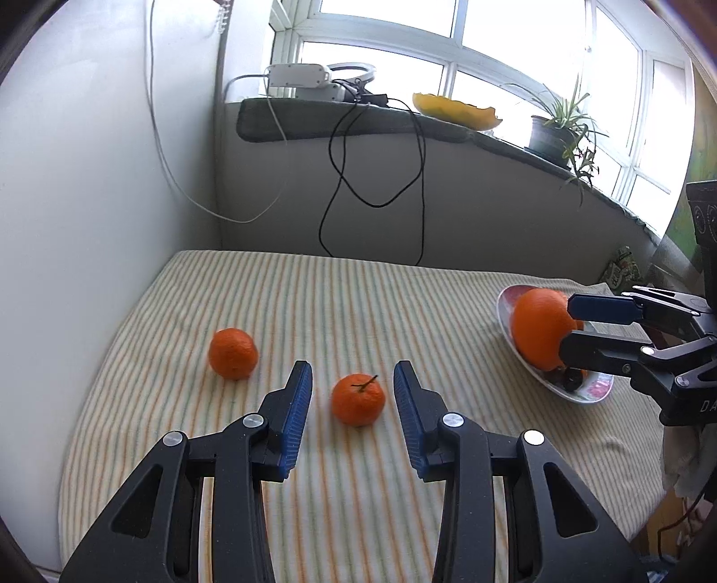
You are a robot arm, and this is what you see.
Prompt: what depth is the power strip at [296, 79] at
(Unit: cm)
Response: 38.2

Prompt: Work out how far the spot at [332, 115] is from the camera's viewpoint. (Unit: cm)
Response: 39.3

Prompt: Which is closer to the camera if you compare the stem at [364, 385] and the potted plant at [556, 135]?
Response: stem

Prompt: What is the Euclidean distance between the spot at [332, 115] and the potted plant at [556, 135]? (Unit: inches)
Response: 20.2

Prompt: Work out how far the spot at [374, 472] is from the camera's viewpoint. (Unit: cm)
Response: 15.5

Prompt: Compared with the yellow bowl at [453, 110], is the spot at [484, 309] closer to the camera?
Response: yes

